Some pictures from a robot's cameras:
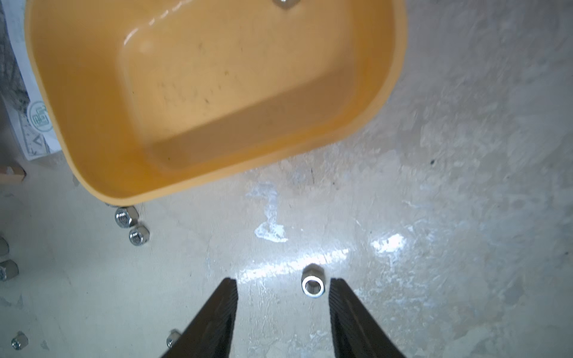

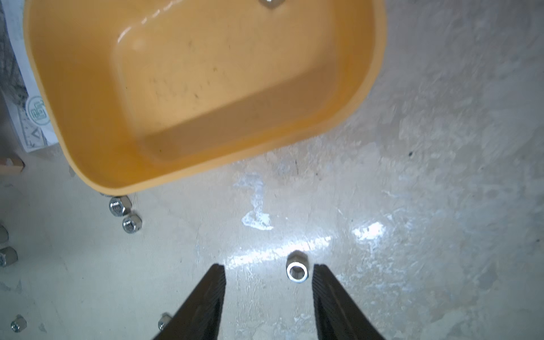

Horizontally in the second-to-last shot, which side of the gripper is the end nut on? Left
